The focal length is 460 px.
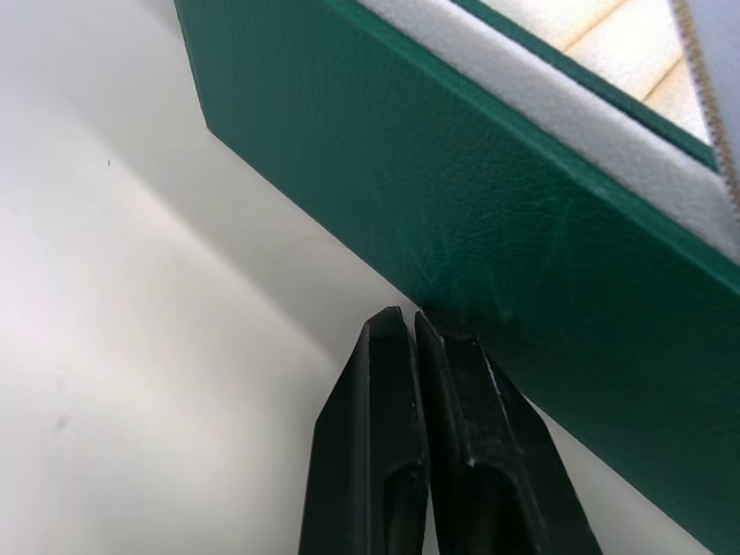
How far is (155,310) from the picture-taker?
9.7cm

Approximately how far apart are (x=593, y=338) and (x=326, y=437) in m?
0.041

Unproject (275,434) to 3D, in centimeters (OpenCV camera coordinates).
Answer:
(-1.8, 3.1, 9.0)

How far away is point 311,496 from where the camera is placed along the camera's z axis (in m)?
0.058

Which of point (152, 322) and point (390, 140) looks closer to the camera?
point (390, 140)

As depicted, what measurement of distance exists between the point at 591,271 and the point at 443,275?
0.028 meters

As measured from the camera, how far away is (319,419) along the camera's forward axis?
0.226ft

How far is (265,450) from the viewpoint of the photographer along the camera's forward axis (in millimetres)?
89

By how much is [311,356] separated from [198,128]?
0.213ft

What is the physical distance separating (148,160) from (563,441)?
0.367ft

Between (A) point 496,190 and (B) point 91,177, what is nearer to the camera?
(A) point 496,190

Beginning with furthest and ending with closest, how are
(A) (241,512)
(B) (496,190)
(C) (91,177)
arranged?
1. (C) (91,177)
2. (A) (241,512)
3. (B) (496,190)

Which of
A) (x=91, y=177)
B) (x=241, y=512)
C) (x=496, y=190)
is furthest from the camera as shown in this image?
(x=91, y=177)

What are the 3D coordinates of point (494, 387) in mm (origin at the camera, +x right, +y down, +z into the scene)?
(18, 16, 66)

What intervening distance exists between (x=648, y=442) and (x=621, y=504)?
0.065ft

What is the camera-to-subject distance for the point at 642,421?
73 mm

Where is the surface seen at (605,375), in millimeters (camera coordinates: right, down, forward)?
(37, 15, 70)

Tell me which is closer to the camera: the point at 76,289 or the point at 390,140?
the point at 390,140

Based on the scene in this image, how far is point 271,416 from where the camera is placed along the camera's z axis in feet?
0.297

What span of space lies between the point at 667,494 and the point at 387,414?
6.2cm

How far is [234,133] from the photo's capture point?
0.101 m

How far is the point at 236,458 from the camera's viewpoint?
8.8 centimetres

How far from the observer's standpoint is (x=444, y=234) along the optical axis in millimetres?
74
